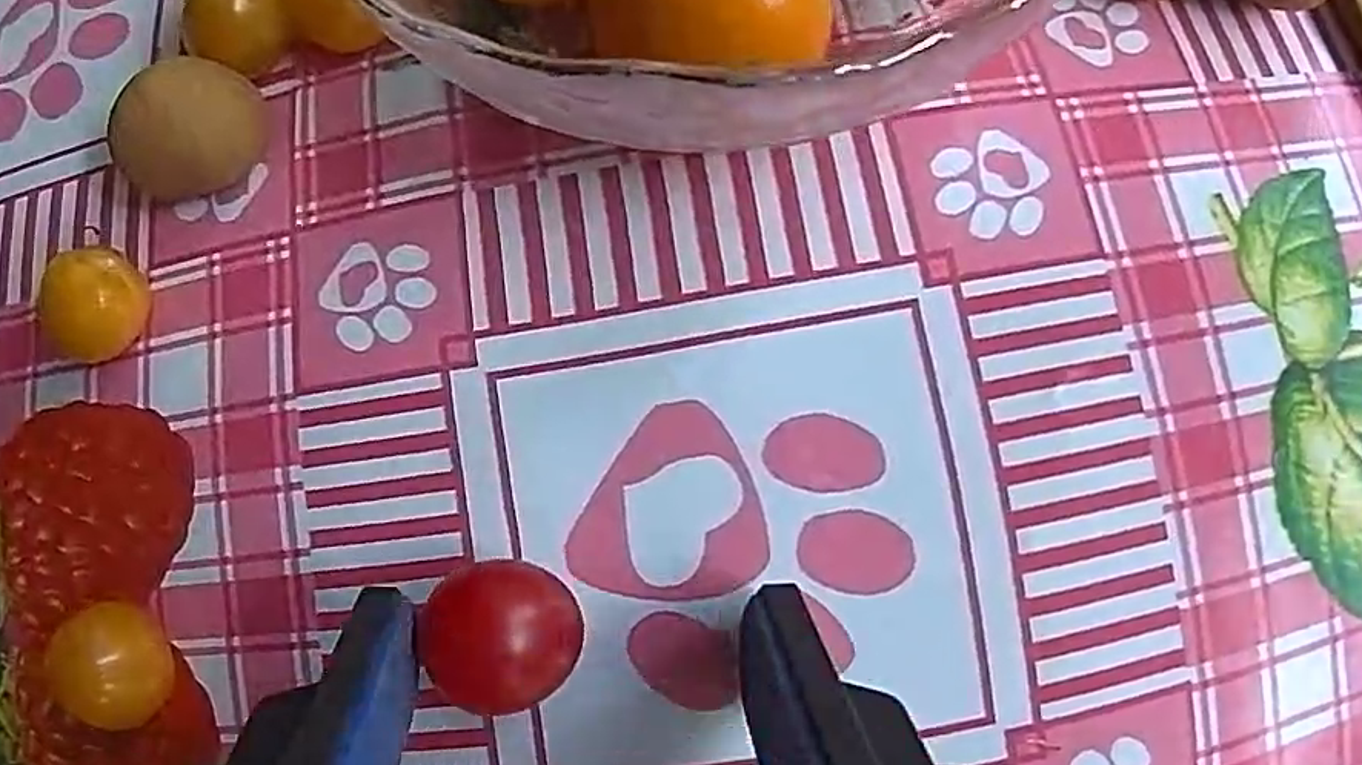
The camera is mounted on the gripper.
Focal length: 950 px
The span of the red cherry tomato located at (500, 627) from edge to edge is 0.9 in.
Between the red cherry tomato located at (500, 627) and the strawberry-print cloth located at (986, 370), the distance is 3.1 in.
